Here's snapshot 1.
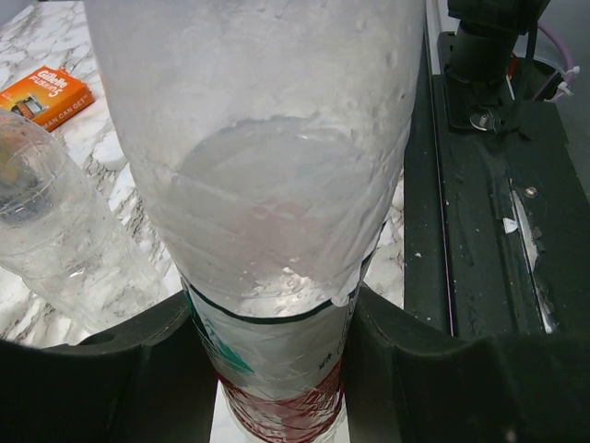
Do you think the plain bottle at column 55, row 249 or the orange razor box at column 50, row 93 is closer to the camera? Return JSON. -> {"result": "plain bottle"}
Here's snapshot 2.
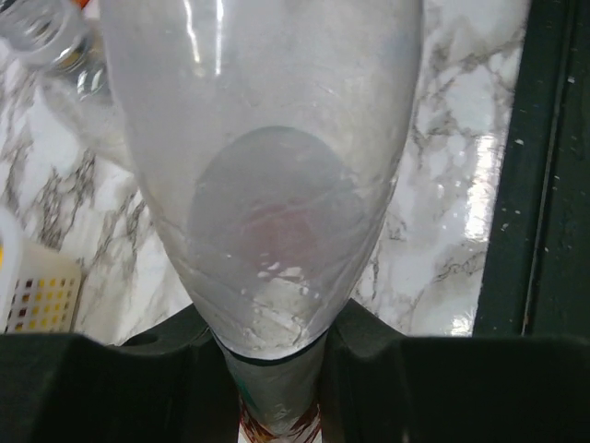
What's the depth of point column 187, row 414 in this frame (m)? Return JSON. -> {"result_m": 0.062}
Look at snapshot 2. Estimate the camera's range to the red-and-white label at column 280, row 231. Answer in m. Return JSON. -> {"result_m": 0.053}
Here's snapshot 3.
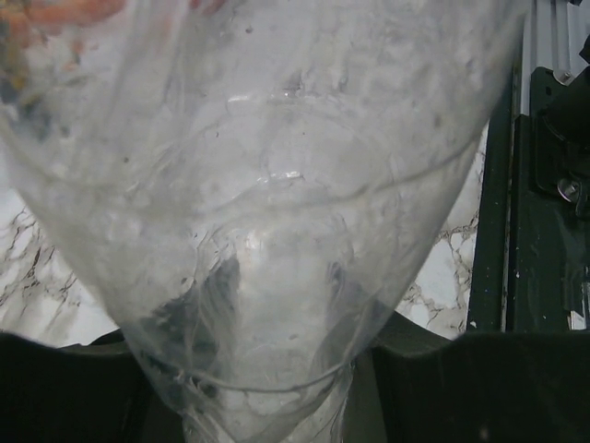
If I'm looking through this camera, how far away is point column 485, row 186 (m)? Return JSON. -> {"result_m": 0.342}
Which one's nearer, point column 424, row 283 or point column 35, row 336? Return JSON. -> {"result": "point column 35, row 336"}
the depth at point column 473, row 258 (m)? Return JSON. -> {"result_m": 0.299}
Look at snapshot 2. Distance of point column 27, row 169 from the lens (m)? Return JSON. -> {"result_m": 0.379}
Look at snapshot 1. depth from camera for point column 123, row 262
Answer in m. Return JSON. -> {"result_m": 0.247}
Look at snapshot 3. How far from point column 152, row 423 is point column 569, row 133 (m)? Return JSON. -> {"result_m": 0.444}
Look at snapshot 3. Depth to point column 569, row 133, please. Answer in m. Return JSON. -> {"result_m": 0.364}
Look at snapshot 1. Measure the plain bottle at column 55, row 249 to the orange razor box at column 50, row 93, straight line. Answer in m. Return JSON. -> {"result_m": 0.378}
